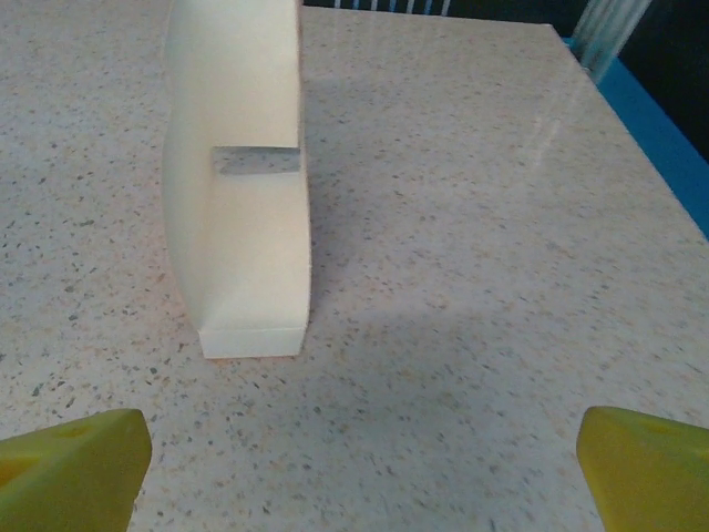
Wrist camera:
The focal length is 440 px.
[request] Now determine: the spot at column 493, row 124 or the spot at column 370, row 213, which is farther from the camera? Tell me briefly.
[reply] I'd go with the spot at column 493, row 124.
[request] depth check: the spot at column 470, row 379 vs the spot at column 667, row 266, which is farther
Tell me briefly.
[reply] The spot at column 667, row 266 lies farther out.
[request] Which of the spot at column 598, row 460 and the spot at column 447, row 317 is the camera farther from? Tell me briefly.
[reply] The spot at column 447, row 317 lies farther out.
[request] Depth to the spot at column 492, row 196, please. Tell me briefly.
[reply] About 294 mm from the camera.
[request] So how far is the spot at column 370, row 213 from the spot at column 447, row 317? Tell me briefly.
[reply] Just about 82 mm.
[request] Tell me the distance between the spot at column 667, row 266 and the spot at column 598, row 460. Tell me briefly.
[reply] Roughly 245 mm in a straight line.
